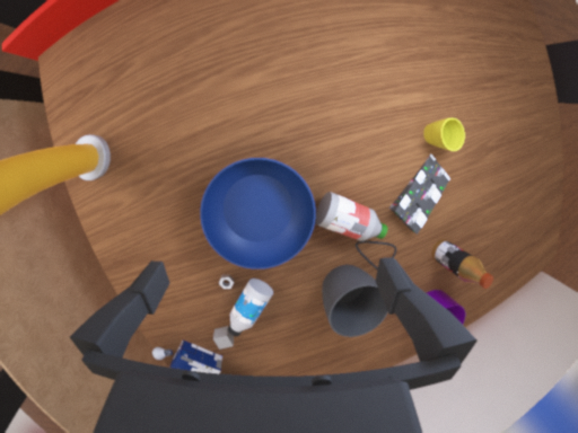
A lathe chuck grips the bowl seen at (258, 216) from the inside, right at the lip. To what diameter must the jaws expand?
18.6cm

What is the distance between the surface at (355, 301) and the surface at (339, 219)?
22.6cm

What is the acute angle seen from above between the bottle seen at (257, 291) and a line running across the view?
60°

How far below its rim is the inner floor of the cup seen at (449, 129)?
6.9cm

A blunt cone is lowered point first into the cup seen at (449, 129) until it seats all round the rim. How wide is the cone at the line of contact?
6.0cm

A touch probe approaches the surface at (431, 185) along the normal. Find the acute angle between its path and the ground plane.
80°

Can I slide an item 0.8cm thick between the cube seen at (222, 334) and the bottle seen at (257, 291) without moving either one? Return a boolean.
True

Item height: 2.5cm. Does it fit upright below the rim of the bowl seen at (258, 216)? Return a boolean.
True

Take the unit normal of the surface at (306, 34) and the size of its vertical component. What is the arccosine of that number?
0°

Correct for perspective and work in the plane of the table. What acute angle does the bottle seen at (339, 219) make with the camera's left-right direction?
22°

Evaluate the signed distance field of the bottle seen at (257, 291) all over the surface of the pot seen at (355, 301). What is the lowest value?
9.9cm

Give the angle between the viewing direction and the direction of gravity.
17°

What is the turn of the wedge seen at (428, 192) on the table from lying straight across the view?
50°

